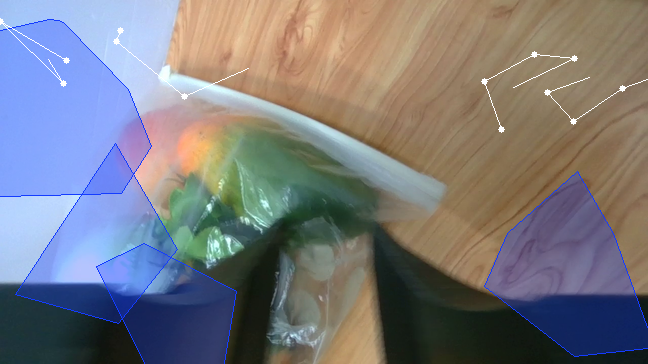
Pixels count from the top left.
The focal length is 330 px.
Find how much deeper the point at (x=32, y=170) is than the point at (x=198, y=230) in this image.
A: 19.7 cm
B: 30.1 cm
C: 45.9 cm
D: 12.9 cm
D
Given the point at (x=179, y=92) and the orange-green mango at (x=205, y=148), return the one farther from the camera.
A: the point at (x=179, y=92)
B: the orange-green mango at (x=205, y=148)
A
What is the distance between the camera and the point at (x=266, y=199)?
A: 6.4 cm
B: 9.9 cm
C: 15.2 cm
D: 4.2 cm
C
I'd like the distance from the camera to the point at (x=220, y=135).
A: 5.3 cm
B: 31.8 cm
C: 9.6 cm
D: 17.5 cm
D
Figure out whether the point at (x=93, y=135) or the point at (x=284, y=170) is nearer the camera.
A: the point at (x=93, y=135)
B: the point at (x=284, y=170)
B
